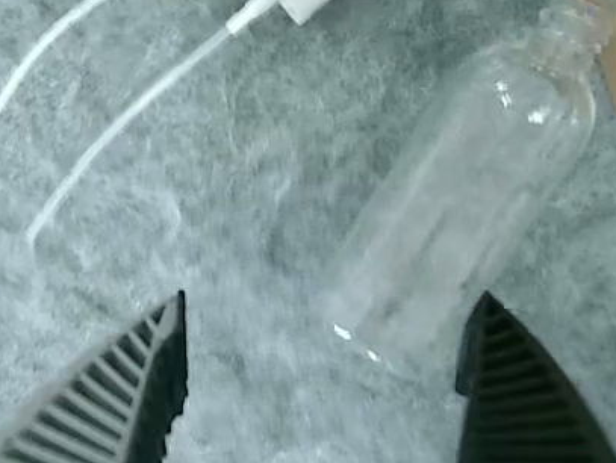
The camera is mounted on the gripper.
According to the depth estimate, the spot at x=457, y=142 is 0.211 meters from the camera.
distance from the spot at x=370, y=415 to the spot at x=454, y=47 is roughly 0.120 meters
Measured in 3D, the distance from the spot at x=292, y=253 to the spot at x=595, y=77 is 0.103 meters.
